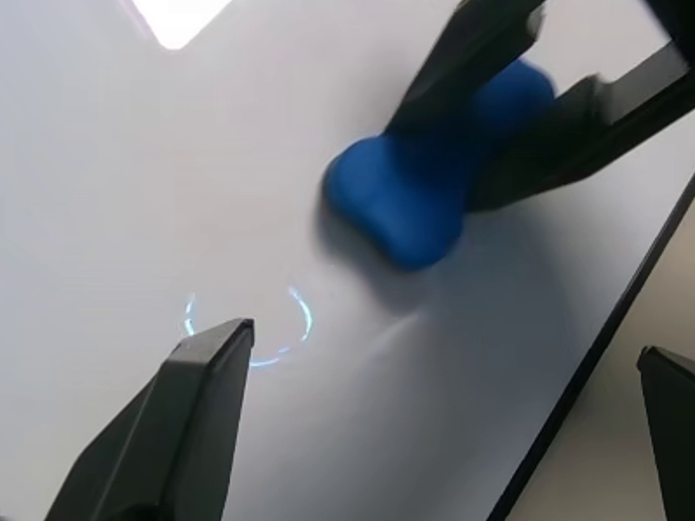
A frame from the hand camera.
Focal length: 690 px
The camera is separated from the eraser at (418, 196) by 0.224m.
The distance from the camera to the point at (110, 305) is 0.191m.
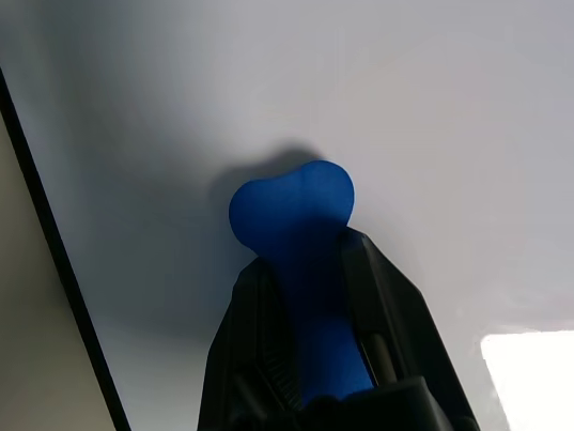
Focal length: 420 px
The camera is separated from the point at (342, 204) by 0.133m.
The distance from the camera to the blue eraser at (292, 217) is 0.131m.
